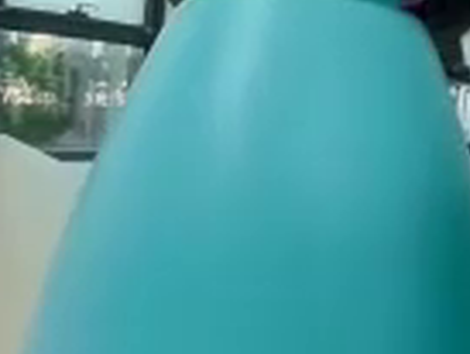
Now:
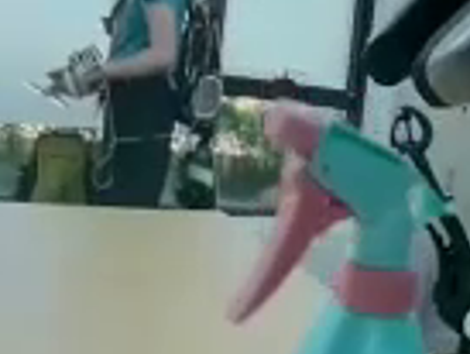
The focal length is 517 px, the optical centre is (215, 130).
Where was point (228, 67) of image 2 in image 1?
out of view
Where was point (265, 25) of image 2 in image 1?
out of view
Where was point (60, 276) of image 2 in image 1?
out of view
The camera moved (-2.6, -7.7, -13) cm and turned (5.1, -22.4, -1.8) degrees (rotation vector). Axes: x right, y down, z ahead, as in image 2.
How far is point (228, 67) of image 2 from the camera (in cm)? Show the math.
Match in image 1: out of view, so can't triangulate
Depth ≈ 256.4 cm
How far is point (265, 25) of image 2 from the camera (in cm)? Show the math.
Match in image 1: out of view, so can't triangulate
Depth ≈ 260.9 cm
